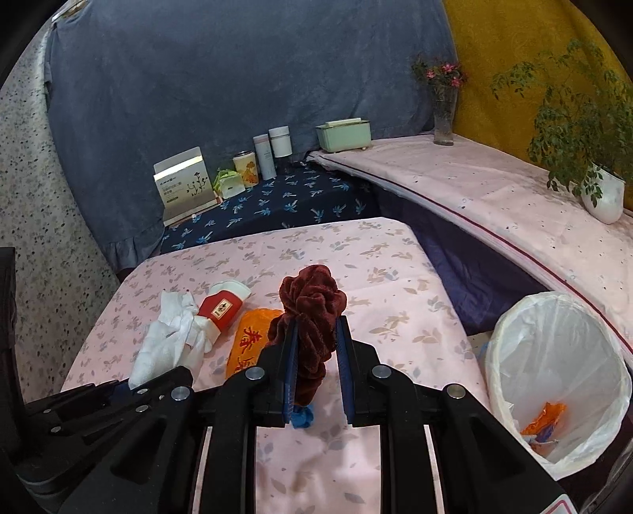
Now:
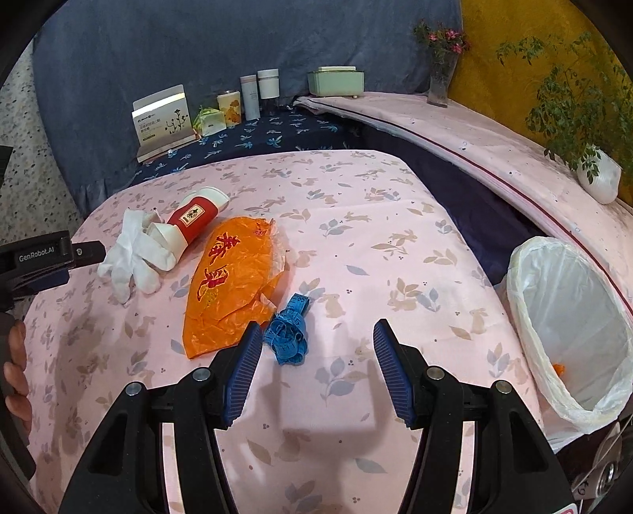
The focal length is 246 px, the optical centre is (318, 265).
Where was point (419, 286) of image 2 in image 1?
[405, 365]
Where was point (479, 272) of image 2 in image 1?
[462, 346]
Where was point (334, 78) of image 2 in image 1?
[341, 133]
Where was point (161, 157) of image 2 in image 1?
[186, 221]
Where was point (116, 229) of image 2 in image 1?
[154, 303]
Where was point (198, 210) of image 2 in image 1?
[226, 304]
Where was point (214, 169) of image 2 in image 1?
[236, 246]
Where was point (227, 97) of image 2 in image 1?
[243, 159]
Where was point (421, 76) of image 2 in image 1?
[425, 114]
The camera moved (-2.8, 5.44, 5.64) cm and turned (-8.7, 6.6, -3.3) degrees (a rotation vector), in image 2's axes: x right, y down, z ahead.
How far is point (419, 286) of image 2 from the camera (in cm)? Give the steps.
Same point in image 1: (405, 365)
Lens distortion: too large to triangulate
Depth ≈ 19.7 cm
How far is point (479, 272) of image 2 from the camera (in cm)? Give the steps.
Same point in image 1: (462, 346)
Lens distortion: too large to triangulate
Depth ≈ 20.0 cm
